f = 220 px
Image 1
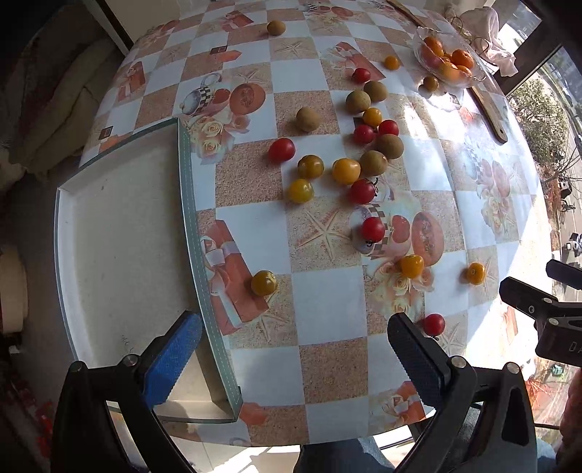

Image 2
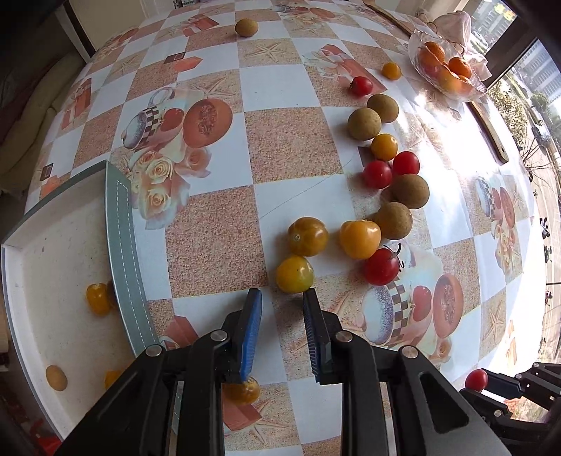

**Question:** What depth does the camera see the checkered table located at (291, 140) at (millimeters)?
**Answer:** Approximately 146 mm.

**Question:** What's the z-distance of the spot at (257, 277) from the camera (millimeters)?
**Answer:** Approximately 129 mm.

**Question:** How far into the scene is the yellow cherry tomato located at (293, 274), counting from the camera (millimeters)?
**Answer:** Approximately 113 mm.

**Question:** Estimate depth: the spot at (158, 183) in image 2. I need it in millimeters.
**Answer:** Approximately 135 mm.

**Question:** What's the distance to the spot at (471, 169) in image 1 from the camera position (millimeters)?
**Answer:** Approximately 199 mm.

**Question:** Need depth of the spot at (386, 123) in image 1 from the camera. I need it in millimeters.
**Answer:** Approximately 188 mm.

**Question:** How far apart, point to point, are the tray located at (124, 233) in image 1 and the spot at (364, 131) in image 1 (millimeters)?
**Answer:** Approximately 267 mm.

